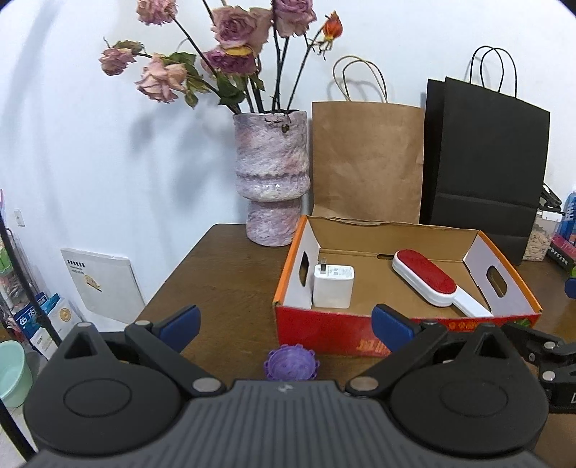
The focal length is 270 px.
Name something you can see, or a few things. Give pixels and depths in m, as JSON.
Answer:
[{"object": "charger", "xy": [333, 286], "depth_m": 0.330}, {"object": "box", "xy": [336, 331], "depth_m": 0.254}, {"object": "brush", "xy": [428, 283], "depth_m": 0.339}, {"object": "brown paper bag", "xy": [365, 162], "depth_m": 0.440}, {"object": "black paper bag", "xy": [486, 162], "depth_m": 0.354}]

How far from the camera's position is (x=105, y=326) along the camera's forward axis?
970mm

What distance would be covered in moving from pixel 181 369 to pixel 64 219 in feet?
3.38

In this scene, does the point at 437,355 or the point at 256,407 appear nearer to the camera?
the point at 256,407

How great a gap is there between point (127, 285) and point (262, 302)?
0.67 meters

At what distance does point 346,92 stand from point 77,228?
0.93m

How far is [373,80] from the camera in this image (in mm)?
425

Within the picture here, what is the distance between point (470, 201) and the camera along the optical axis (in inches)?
15.24

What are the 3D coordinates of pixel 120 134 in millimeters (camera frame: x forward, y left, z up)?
(553, 425, 272)

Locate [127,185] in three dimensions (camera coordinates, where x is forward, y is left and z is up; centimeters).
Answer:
(62.1, 42.8, 14.8)

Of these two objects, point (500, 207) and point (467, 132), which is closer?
point (467, 132)

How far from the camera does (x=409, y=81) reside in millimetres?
410

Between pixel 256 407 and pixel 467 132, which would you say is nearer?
pixel 256 407

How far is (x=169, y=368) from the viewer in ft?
0.21

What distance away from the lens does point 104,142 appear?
569 millimetres

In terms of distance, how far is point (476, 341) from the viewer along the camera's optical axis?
0.229 feet

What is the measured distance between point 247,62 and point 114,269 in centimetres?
78.4

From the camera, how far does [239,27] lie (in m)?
0.24
